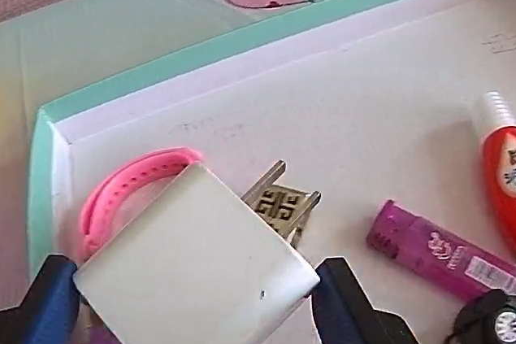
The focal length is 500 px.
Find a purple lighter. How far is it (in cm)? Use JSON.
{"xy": [458, 259], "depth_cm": 15.8}
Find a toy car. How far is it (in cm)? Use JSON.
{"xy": [506, 332], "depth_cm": 11.9}
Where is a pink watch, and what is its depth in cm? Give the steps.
Pixel: (132, 182)
Opposite edges: (78, 235), (178, 147)
Span in pixels = sqrt((178 - 78)^2 + (235 - 147)^2) = 133 px
Physical span ≈ 5.9 cm
Distance from the camera = focal length * physical span / span in pixels = 500 * 5.9 / 133 = 22.2 cm
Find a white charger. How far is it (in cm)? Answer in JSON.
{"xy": [194, 283], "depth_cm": 10.3}
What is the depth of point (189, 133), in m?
0.246
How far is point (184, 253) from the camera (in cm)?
10.5
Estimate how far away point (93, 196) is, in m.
0.220
